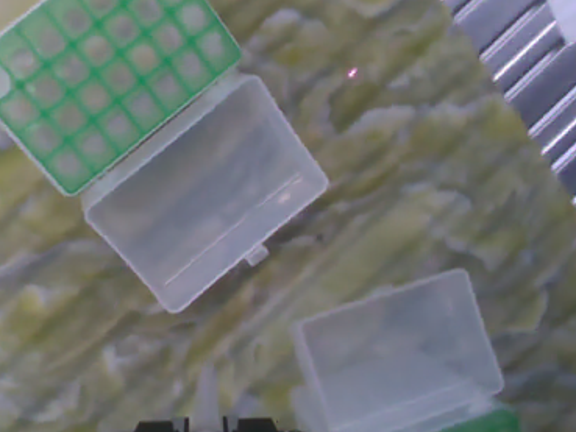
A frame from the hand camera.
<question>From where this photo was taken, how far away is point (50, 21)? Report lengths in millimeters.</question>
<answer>352 mm</answer>
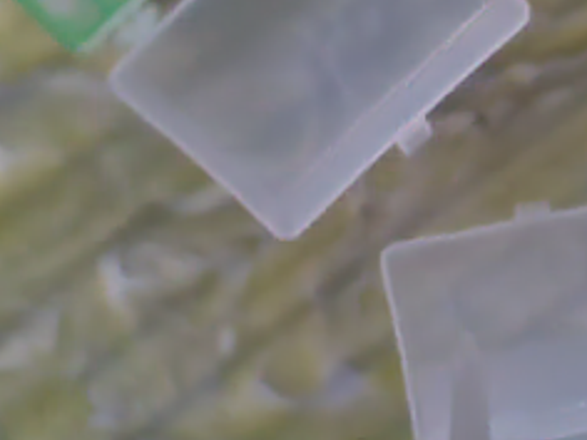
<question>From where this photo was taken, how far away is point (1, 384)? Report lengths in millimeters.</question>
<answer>575 mm</answer>
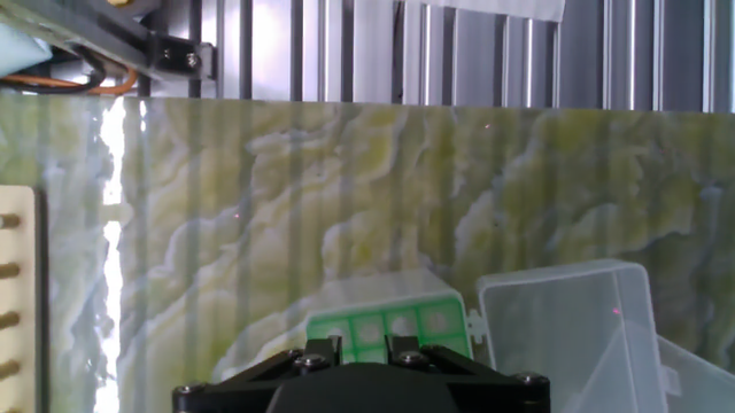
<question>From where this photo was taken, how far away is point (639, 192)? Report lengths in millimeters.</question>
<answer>407 mm</answer>
